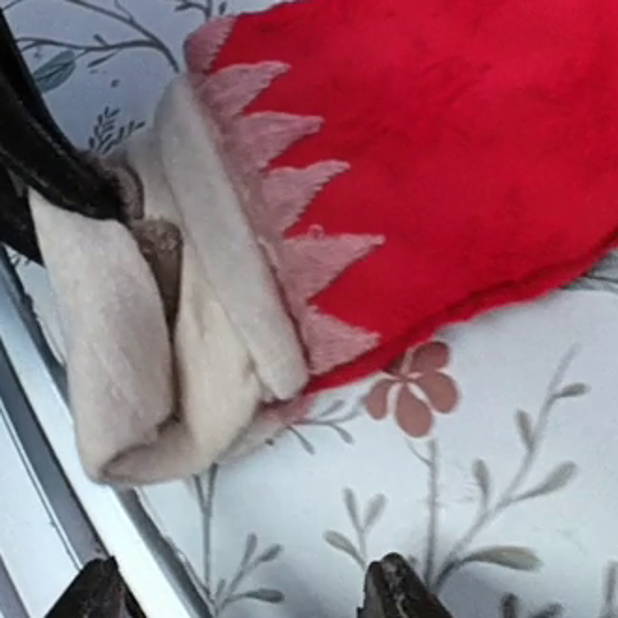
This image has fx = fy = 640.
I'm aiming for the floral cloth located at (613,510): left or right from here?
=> right
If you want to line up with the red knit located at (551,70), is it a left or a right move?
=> right
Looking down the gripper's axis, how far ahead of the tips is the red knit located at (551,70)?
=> about 1.7 inches
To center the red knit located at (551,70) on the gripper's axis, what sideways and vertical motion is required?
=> right: 2.2 inches, up: 2.9 inches
